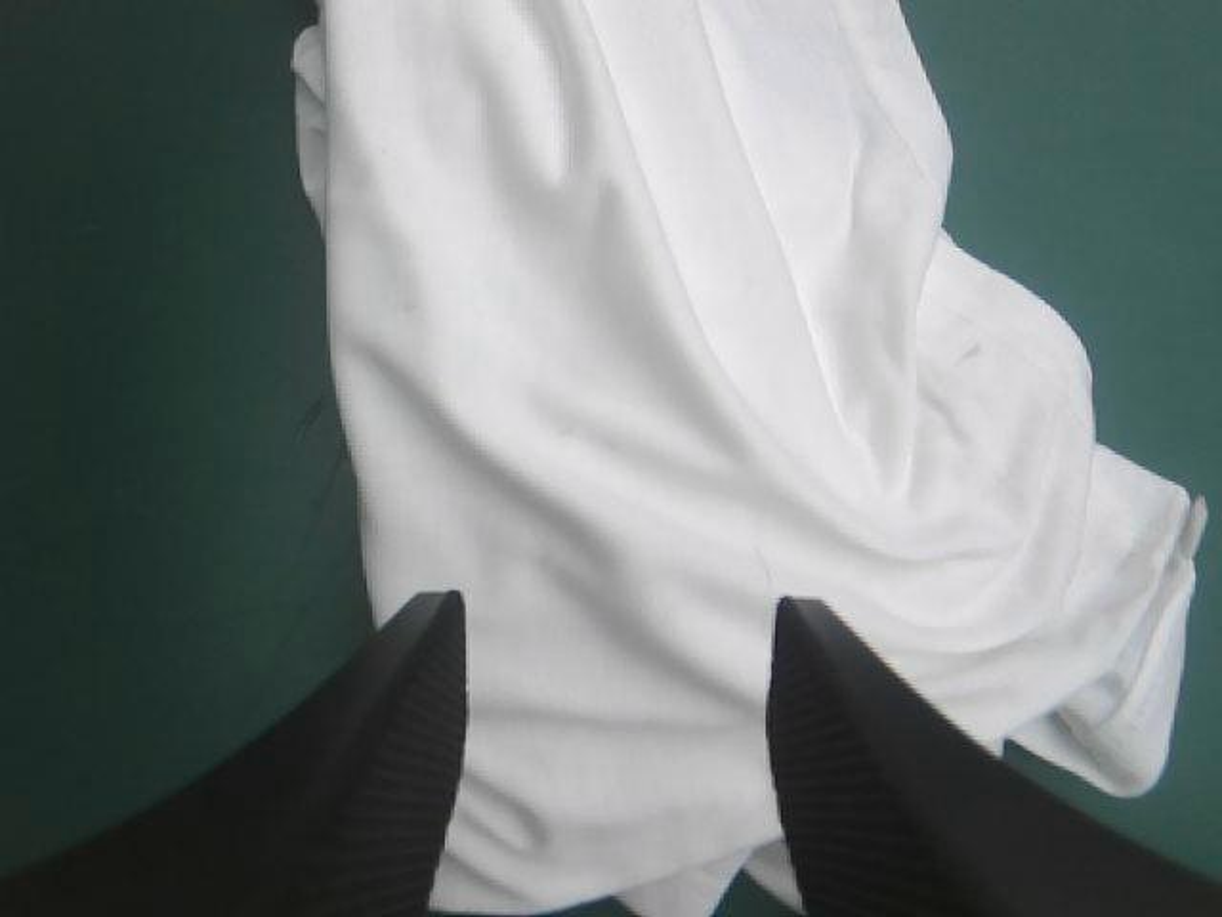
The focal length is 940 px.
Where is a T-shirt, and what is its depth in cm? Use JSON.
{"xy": [632, 383], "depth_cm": 26.8}
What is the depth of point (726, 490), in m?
0.270
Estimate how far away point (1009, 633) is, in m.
0.287
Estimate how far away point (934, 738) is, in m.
0.086
